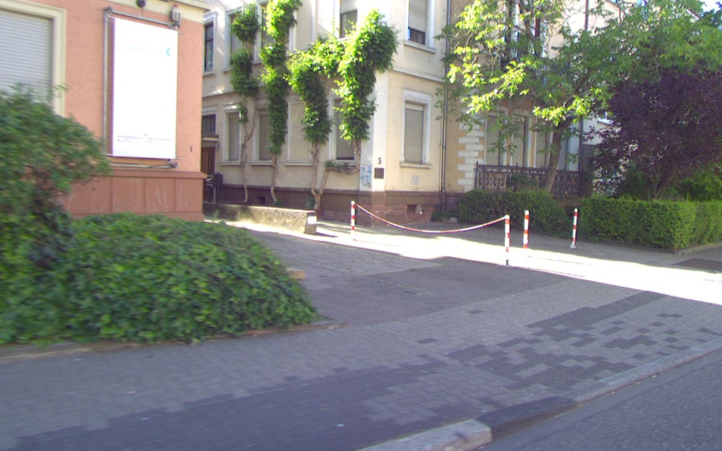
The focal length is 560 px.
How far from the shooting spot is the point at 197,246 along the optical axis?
5.76 metres

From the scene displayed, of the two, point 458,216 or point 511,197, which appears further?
point 458,216

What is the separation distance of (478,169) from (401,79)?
3.74m

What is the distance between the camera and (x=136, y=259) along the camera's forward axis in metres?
5.32

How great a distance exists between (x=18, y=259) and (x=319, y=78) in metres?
13.7

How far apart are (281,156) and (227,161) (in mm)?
3487

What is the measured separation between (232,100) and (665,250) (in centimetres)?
1597

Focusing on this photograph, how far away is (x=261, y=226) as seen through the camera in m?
15.2

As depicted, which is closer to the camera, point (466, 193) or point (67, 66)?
point (67, 66)

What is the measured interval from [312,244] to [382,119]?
554cm

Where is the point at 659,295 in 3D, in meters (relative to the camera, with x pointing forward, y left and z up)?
(8.10, -4.38, -0.98)

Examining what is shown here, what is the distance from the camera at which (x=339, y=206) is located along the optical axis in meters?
17.5

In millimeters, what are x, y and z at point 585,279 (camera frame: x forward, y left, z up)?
(9098, -3692, -856)

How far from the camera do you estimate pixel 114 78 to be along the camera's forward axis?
10.9 metres

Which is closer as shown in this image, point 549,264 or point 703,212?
point 549,264

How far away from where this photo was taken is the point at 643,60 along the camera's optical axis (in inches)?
579

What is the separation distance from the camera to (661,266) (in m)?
10.5

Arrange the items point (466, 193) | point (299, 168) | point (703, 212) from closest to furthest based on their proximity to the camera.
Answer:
point (703, 212), point (466, 193), point (299, 168)

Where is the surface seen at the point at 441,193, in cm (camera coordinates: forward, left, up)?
(1837, -266, 101)

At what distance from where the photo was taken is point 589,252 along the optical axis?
1227 centimetres

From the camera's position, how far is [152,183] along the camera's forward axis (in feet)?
38.7

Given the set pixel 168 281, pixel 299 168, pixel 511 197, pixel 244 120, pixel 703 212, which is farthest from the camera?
pixel 244 120

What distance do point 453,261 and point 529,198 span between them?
603 cm
